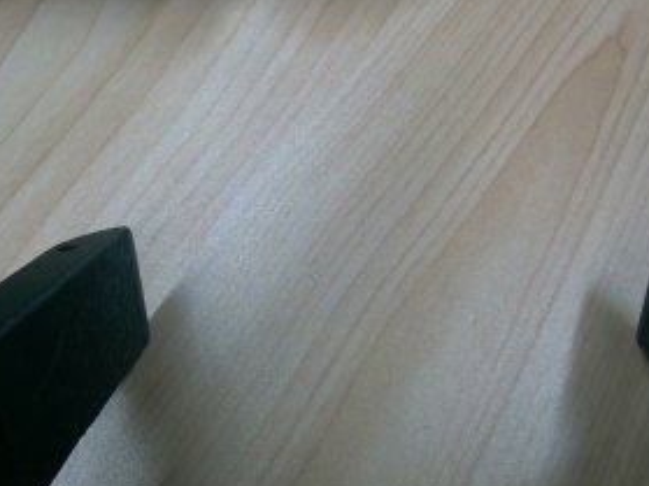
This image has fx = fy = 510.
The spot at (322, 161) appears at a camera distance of 11.1 centimetres.
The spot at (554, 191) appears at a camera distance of 10.4 centimetres.
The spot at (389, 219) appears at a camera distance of 10.4 centimetres.
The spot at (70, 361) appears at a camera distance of 6.7 centimetres.
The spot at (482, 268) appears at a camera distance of 9.8 centimetres.
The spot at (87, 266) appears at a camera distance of 7.1 centimetres.
